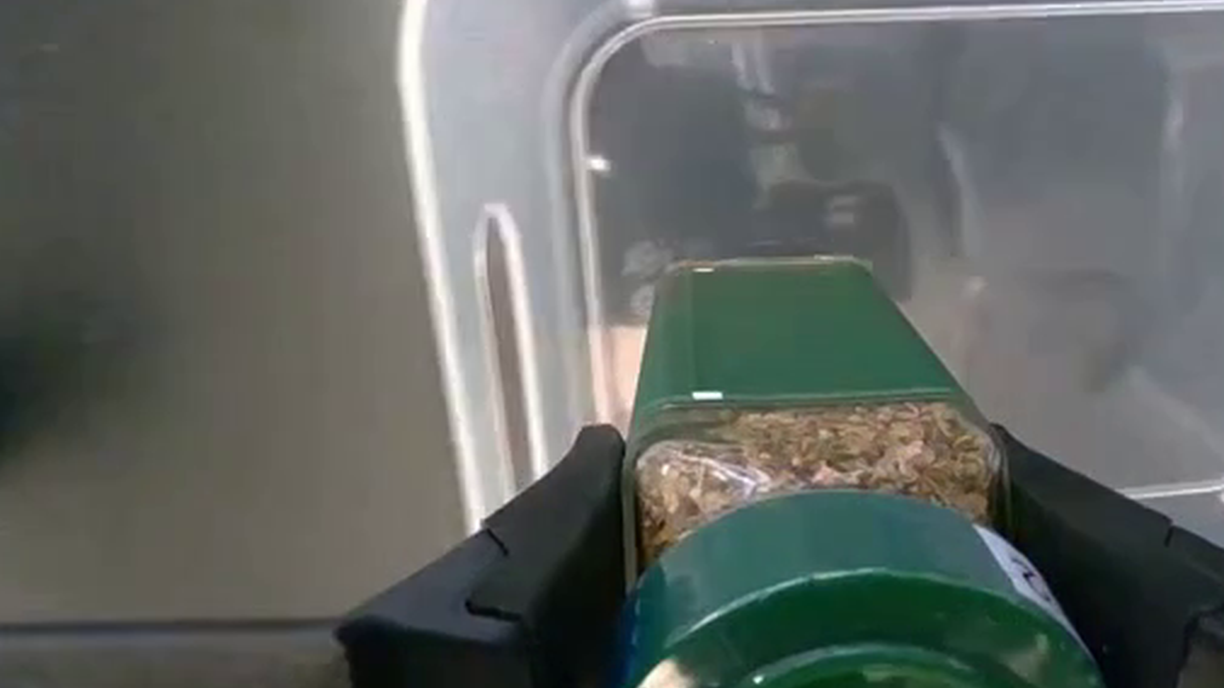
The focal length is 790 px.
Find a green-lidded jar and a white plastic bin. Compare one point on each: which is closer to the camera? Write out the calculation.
Green-lidded jar: at (844, 626), depth ~ 6.1 cm
White plastic bin: at (1123, 110), depth ~ 18.0 cm
Compare the depths: 6.1 < 18.0
Closer: green-lidded jar
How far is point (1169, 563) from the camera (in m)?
0.066
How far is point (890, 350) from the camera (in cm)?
10.4
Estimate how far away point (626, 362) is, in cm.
17.8
